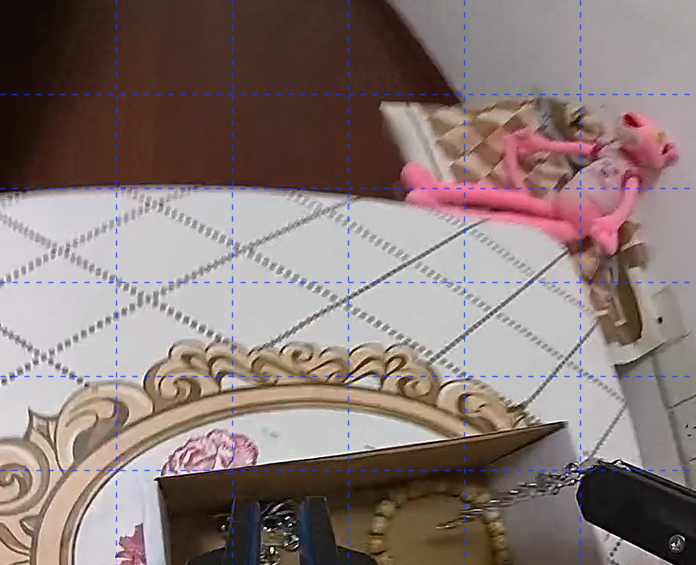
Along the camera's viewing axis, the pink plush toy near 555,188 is 81 cm out.
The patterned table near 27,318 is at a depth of 22 cm.
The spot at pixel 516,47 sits 101 cm from the camera.
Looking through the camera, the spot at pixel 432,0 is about 131 cm away.
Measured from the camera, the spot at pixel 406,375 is 27 cm away.
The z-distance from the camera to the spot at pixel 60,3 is 121 cm.
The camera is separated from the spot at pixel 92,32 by 113 cm.
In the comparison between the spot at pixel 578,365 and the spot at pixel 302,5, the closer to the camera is the spot at pixel 578,365.
